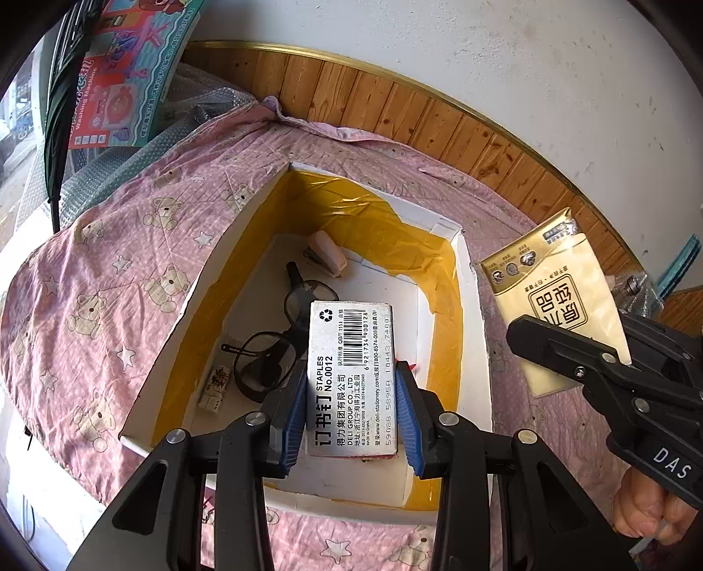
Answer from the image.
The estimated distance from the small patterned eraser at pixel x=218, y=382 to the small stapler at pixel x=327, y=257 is 185 millimetres.
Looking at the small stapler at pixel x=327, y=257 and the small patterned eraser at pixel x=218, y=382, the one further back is the small stapler.
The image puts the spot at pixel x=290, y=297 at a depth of 261 millimetres.
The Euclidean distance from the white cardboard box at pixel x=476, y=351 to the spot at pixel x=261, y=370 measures 189 millimetres.
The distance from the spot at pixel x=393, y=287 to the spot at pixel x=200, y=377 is 258 millimetres.
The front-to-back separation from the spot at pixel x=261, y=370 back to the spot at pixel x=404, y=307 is 108 millimetres.
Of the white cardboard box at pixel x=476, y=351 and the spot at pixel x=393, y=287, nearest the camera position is the white cardboard box at pixel x=476, y=351.
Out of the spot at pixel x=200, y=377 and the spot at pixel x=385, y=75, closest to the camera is the spot at pixel x=200, y=377.
